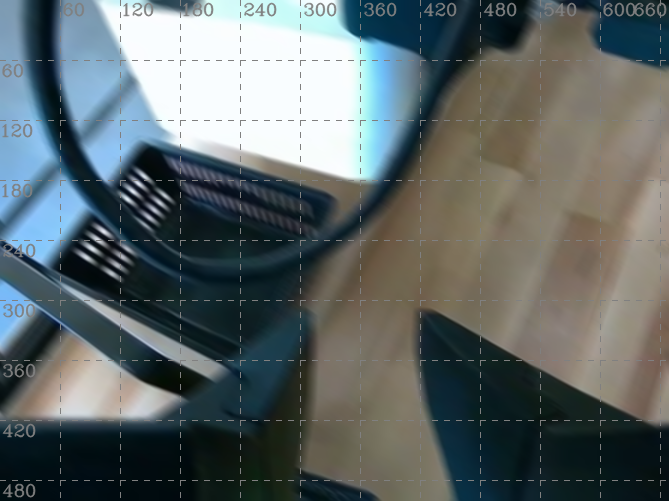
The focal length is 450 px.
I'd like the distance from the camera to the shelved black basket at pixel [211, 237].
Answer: 0.347 m
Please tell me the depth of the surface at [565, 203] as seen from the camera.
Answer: 0.342 m
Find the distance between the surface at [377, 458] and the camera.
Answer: 0.288 m
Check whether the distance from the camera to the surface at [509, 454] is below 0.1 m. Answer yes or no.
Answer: Yes
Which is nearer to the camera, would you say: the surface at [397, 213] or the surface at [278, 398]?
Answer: The surface at [278, 398]
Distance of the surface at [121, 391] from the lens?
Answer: 0.341 m
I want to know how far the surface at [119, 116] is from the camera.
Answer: 1.790 m
